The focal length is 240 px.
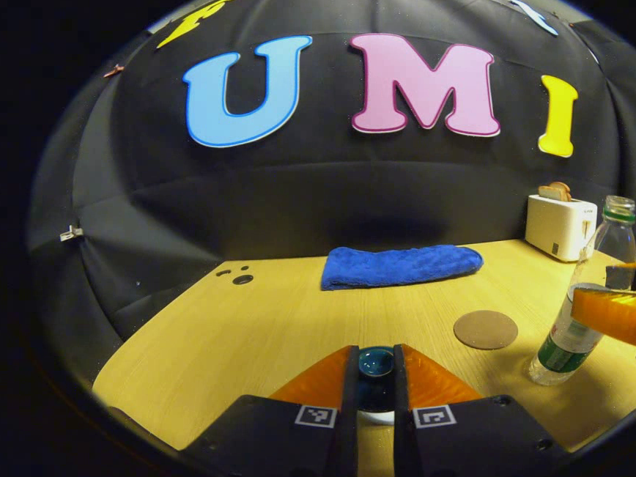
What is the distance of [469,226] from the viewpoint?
0.53 m

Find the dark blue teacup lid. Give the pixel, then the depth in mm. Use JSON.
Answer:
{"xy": [375, 362], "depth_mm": 116}

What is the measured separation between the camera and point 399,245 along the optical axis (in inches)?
22.85

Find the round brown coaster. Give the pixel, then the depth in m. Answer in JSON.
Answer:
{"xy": [485, 330], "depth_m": 0.233}

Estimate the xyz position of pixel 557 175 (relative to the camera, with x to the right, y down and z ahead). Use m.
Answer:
(0.705, -0.230, 0.390)

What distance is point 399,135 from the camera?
45.2 cm

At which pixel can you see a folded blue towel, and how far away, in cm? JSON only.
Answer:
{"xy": [401, 265], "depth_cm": 48.3}

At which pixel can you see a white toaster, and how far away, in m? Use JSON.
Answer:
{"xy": [559, 227], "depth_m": 0.323}

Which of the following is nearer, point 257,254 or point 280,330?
point 280,330

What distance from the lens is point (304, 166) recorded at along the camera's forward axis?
1.685 feet

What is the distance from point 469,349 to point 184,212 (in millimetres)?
733

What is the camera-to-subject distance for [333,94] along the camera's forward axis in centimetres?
42.7

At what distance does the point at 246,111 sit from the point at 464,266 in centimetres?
61.7

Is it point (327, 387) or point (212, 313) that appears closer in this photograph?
point (327, 387)

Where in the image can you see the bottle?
(556, 347)

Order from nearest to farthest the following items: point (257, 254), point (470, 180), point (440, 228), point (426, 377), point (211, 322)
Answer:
point (426, 377) < point (211, 322) < point (470, 180) < point (440, 228) < point (257, 254)

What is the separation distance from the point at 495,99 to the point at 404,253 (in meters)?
0.54

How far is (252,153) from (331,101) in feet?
0.74

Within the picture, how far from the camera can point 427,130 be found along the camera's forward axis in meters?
0.44

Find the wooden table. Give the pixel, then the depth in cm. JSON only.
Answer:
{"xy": [253, 331], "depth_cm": 34.8}

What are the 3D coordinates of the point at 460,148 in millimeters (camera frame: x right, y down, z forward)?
(327, -251, 439)

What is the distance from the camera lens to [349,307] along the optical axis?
15.21 inches

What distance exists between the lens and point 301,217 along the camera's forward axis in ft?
1.90
